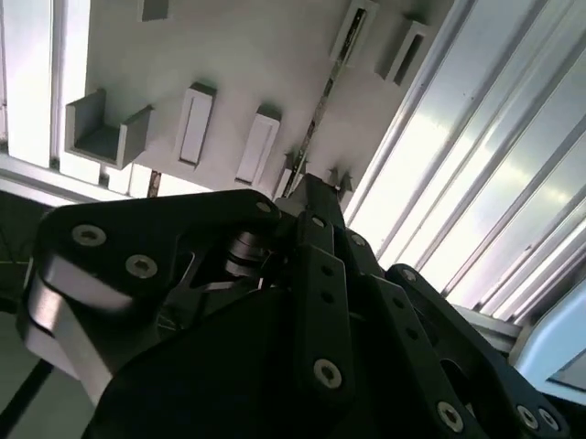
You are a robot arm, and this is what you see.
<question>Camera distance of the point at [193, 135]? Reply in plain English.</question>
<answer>Seen from the camera, the point at [193, 135] lies at a depth of 0.255 m.</answer>
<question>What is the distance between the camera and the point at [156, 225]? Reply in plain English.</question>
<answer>The distance from the camera to the point at [156, 225] is 0.086 m.</answer>
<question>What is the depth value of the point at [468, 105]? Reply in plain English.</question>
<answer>From where the picture was taken, the point at [468, 105] is about 0.252 m away.</answer>
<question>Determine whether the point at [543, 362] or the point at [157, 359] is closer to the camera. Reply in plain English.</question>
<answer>From the camera's viewpoint, the closer of the point at [543, 362] and the point at [157, 359] is the point at [157, 359].</answer>
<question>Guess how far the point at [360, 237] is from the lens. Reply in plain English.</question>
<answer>The distance between the lens and the point at [360, 237] is 0.136 m.</answer>
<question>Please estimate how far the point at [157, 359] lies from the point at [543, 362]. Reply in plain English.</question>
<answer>The vector from the point at [157, 359] to the point at [543, 362] has a length of 0.393 m.</answer>
